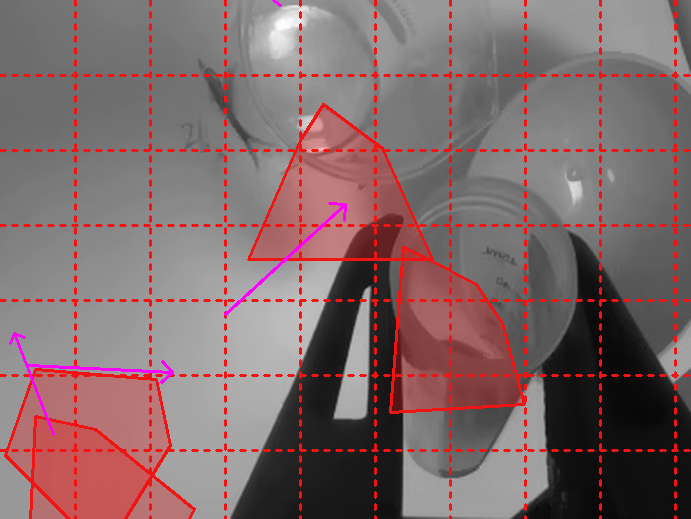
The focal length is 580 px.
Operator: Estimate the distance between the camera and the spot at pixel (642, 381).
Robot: 0.077 m
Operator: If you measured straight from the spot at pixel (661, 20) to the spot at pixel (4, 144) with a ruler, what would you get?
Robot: 0.339 m
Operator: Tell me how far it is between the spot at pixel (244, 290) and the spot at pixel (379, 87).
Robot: 0.116 m
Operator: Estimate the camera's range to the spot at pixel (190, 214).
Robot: 0.269 m
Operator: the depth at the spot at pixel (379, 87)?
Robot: 0.277 m
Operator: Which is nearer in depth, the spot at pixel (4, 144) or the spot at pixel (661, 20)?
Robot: the spot at pixel (4, 144)
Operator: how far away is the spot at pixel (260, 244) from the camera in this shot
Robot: 0.279 m
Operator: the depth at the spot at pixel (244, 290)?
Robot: 0.281 m
